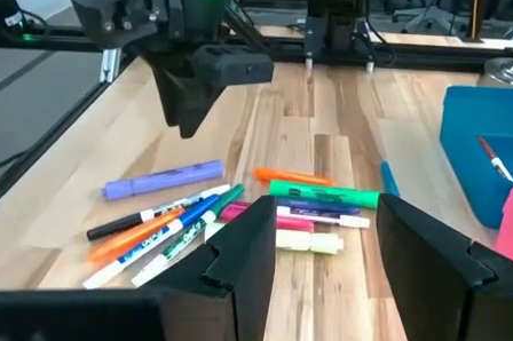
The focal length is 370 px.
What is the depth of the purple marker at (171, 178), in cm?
36.4
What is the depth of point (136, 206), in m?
0.370
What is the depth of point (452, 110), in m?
0.457
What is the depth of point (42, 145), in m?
0.441
